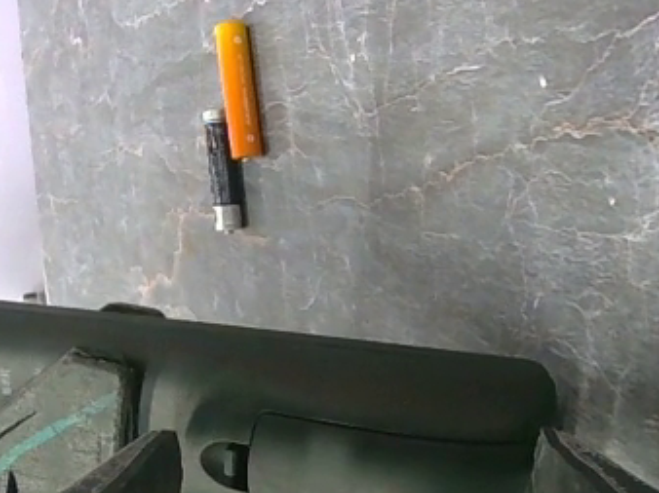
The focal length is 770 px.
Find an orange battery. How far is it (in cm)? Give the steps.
Location: (232, 37)
Edges: (230, 22), (248, 157)
Apparent span = √((248 - 230)² + (157 - 22)²) = 136 px
Physical span ≈ 4.2 cm
Distance = focal length × physical span / apparent span = 770 × 4.2 / 136 = 23.8 cm
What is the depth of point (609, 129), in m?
0.142
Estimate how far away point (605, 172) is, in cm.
14.4
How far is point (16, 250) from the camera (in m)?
0.612
